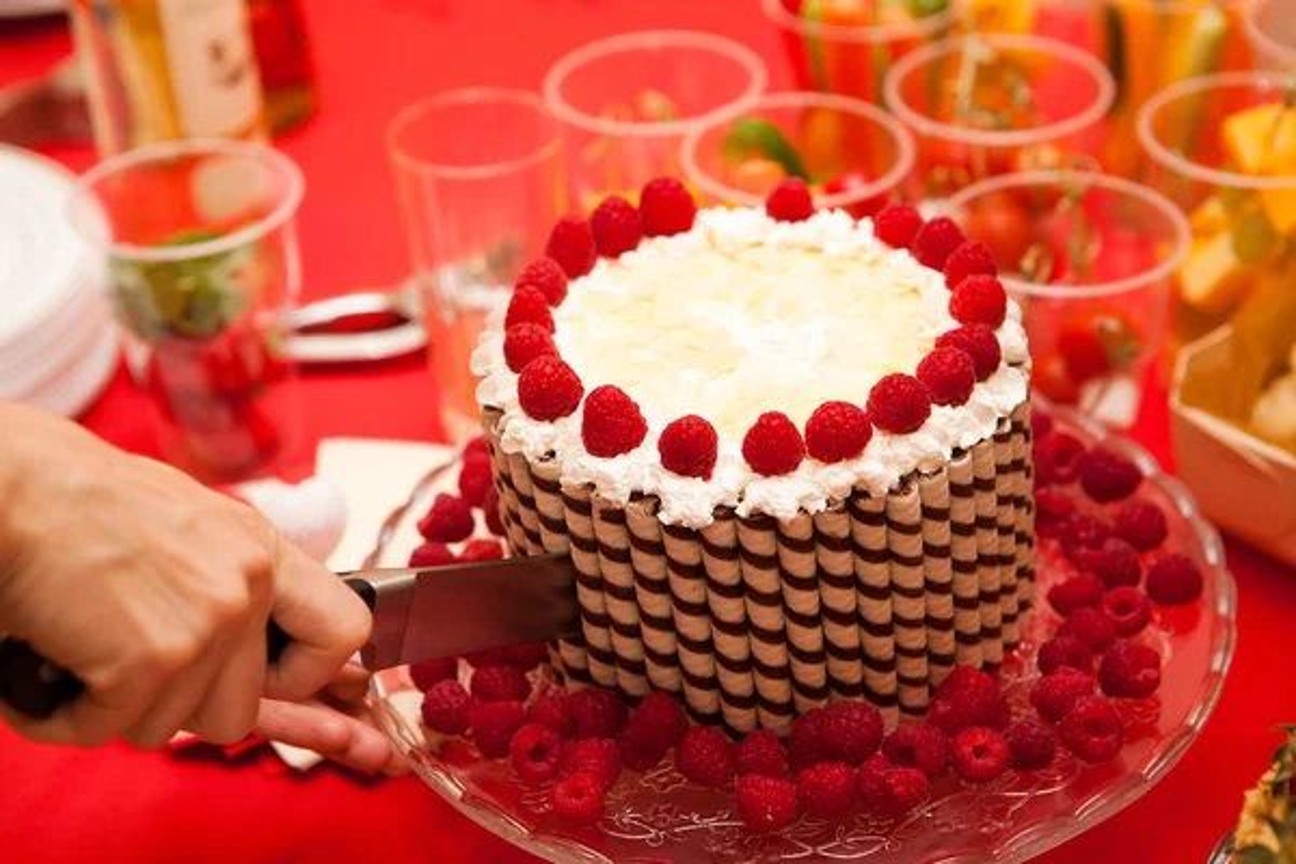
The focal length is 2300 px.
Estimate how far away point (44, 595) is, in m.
0.633
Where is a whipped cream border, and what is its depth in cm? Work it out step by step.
Position in the image: (729, 463)
Opposite edges: (500, 428), (1027, 376)
Span in the image = √((1027 - 500)² + (428 - 376)²) = 530 px
Real span ≈ 17.1 cm
Depth = focal length · real span / span in the image = 2300 · 17.1 / 530 = 74.2 cm
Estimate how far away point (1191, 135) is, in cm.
104.9
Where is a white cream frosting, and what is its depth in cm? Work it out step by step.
Position in the image: (750, 359)
Opposite edges: (478, 376), (1022, 338)
Span in the image = √((1022 - 478)² + (376 - 338)²) = 545 px
Real span ≈ 19.0 cm
Depth = focal length · real span / span in the image = 2300 · 19.0 / 545 = 80.2 cm
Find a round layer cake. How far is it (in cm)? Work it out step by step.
Position in the image: (767, 454)
Opposite edges: (513, 299), (1022, 614)
Span in the image = √((1022 - 513)² + (614 - 299)²) = 599 px
Real span ≈ 20.0 cm
Depth = focal length · real span / span in the image = 2300 · 20.0 / 599 = 76.8 cm
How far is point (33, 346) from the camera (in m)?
1.002
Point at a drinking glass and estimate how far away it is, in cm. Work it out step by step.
Position in the image: (474, 217)
Opposite edges: (452, 441), (487, 91)
Span in the image = √((487 - 452)² + (441 - 91)²) = 352 px
Real span ≈ 15.4 cm
Depth = focal length · real span / span in the image = 2300 · 15.4 / 352 = 100.6 cm
